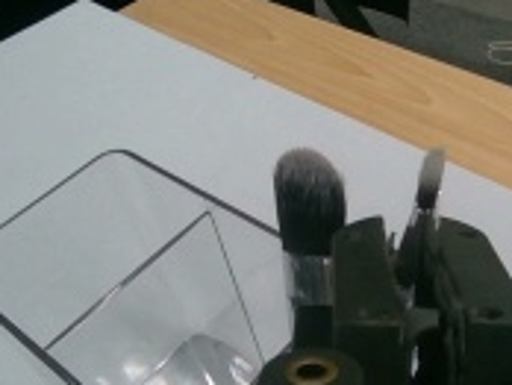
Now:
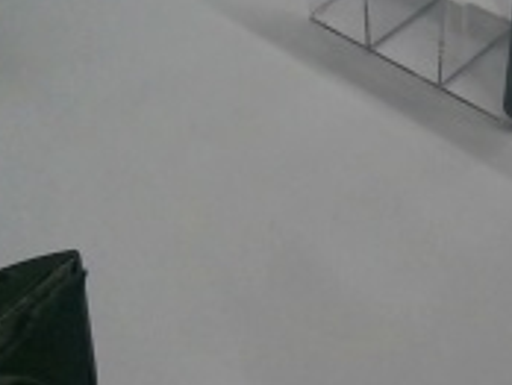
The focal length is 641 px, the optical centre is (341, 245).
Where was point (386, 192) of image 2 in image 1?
out of view
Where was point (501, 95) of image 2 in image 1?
out of view
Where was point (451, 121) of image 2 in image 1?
out of view
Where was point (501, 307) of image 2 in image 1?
out of view
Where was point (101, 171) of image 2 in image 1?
out of view
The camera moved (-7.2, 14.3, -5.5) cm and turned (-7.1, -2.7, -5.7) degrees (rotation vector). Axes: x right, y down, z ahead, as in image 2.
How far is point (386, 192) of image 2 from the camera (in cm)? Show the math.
Same point in image 1: out of view, so can't triangulate
Depth by eye ≈ 24.6 cm
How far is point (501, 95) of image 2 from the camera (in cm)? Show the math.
Same point in image 1: out of view, so can't triangulate
Depth by eye ≈ 25.0 cm
